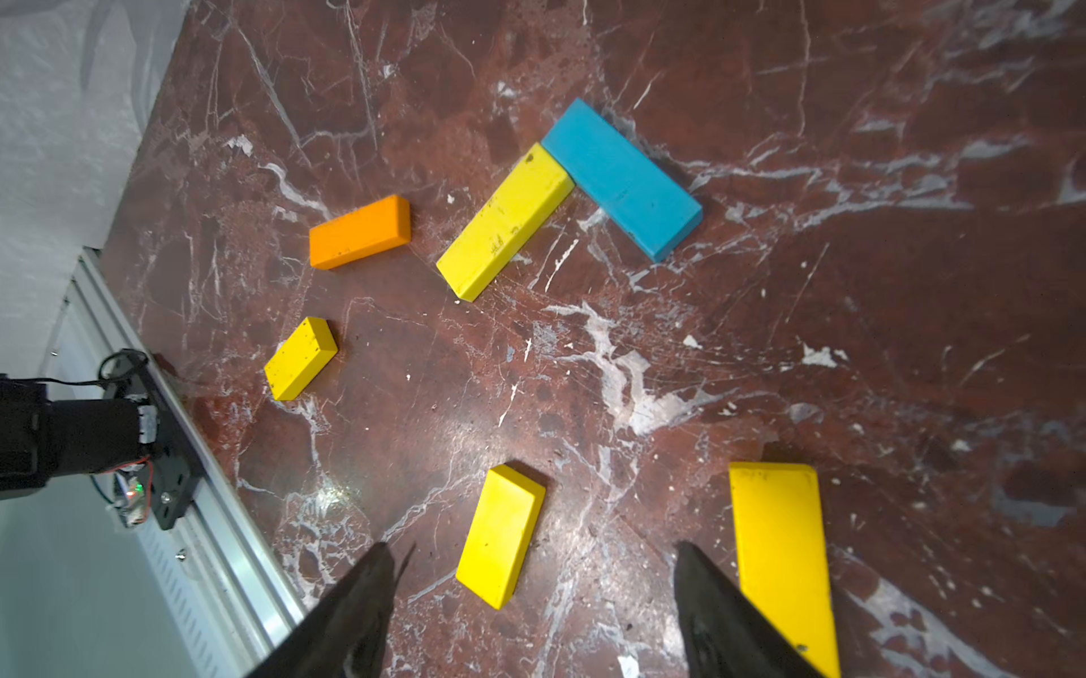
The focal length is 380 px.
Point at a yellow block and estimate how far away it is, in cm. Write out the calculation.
Location: (505, 222)
Edge pixels: (449, 285), (557, 162)
Span in pixels = √((557 − 449)² + (285 − 162)²) = 164 px
True span ≈ 8.9 cm
Depth = focal length × true span ÷ span in pixels = 380 × 8.9 ÷ 164 = 20.6 cm
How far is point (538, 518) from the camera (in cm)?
20.8
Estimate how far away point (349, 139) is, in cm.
30.2
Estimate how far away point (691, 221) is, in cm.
17.5
